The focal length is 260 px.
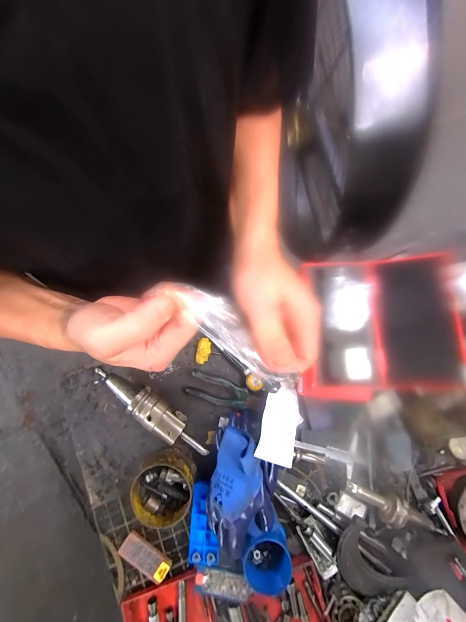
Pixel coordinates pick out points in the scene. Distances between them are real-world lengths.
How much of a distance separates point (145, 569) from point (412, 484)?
556 mm

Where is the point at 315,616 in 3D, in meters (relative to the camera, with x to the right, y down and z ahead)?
(0.154, 0.570, 0.495)

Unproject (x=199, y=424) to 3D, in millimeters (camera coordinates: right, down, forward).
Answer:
(-70, 237, 553)

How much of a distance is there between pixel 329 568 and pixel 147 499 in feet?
1.220

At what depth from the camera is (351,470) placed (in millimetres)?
540

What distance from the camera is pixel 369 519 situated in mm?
516

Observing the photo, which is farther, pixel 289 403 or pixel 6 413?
pixel 6 413

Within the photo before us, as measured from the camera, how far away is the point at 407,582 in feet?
1.614

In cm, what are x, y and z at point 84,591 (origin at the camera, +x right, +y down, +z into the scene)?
(-62.6, 118.2, 111.8)

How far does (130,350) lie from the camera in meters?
0.216

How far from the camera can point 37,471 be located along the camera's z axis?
1.145 meters

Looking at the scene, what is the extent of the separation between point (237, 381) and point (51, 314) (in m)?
0.397

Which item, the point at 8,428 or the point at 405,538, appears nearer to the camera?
the point at 405,538

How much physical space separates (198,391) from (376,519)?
434 millimetres

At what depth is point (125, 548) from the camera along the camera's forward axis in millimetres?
501

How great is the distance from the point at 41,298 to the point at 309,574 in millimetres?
666

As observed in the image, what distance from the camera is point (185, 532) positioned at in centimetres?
51.7

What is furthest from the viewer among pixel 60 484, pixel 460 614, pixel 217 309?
pixel 60 484

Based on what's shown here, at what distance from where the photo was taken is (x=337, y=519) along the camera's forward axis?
51.7 cm

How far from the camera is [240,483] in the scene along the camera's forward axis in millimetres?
466

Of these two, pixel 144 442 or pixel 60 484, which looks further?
pixel 60 484

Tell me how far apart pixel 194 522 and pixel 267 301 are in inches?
19.74

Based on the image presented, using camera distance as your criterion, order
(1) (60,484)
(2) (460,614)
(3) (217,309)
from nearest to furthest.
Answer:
(3) (217,309) < (2) (460,614) < (1) (60,484)
